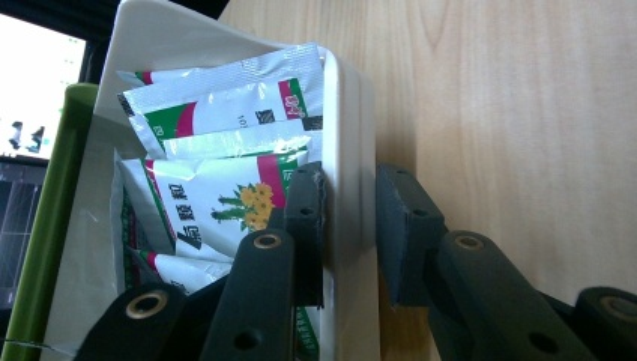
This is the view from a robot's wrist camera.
### Please report the distance between the lens and the spot at (392, 318). Measure in millimeters. A rough figure will do.
Depth: 131 mm.

### distance the spot at (86, 48) and the spot at (410, 250)
Measure in millimeters. A rough figure will do.
Close to 1579 mm.

### Would you say the spot at (410, 250) is behind the spot at (173, 139), depth-wise, from the camera's view?
No

### If you measured from the camera, would the spot at (86, 48) or the spot at (535, 97) be closer?
That's the spot at (535, 97).

### How far back from the lens is the spot at (595, 24)? Measure in millimeters. A rough figure will do.
About 94 mm.

